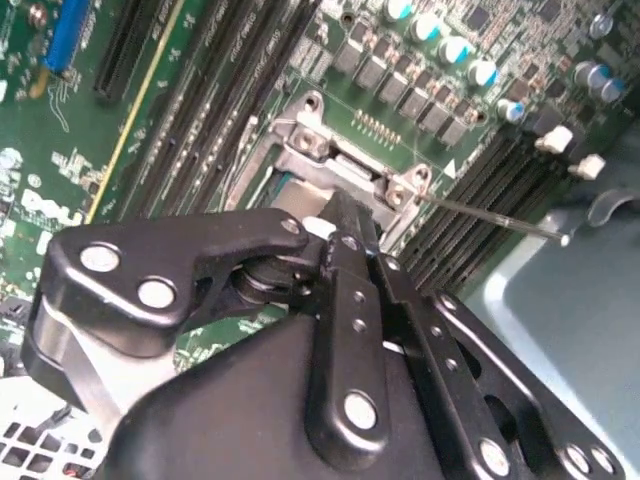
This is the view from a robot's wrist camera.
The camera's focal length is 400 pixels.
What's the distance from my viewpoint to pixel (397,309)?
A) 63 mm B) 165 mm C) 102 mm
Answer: C) 102 mm
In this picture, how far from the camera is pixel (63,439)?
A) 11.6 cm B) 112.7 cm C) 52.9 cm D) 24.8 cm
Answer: D) 24.8 cm
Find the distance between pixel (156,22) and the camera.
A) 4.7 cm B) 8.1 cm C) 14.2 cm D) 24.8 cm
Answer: C) 14.2 cm
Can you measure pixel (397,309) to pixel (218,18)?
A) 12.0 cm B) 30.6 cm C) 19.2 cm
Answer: A) 12.0 cm
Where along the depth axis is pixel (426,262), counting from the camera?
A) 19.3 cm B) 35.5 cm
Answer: A) 19.3 cm
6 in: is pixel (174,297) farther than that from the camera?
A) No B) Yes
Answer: A) No
